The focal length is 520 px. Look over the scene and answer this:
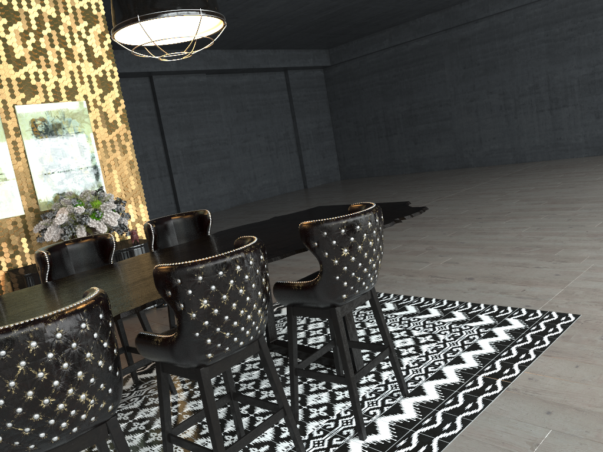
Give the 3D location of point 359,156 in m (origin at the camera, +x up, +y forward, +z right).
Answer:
(2.15, 17.40, 1.93)

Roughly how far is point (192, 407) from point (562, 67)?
12.4 m

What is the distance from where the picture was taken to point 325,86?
1776 cm

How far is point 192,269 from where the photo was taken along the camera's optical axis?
1910 millimetres

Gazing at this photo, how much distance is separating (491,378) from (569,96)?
11.6m

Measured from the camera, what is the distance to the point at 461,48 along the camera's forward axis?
14.1 metres

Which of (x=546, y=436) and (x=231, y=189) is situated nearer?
(x=546, y=436)

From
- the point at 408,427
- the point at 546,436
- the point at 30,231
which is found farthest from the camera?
the point at 30,231

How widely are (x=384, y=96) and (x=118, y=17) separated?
14223mm

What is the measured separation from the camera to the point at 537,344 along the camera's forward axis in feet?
10.5

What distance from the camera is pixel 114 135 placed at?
232 inches

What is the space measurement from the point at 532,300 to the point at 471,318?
1.78 feet

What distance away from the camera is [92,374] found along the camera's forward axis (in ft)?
5.21

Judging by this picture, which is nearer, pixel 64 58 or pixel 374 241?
pixel 374 241

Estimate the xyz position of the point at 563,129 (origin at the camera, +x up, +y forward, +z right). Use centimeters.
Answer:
(222, 1267, 637)

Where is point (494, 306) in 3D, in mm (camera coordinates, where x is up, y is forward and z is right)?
(-650, 3935, 1458)

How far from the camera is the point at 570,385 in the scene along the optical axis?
2687 millimetres

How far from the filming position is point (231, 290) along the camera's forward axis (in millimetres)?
1971

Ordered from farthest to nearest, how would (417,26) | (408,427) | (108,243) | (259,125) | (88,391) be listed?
(259,125) > (417,26) > (108,243) > (408,427) > (88,391)

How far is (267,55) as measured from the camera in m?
15.3

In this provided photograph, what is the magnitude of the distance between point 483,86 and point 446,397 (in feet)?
41.5

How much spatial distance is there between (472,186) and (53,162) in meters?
8.16

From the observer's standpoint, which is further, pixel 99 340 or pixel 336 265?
pixel 336 265
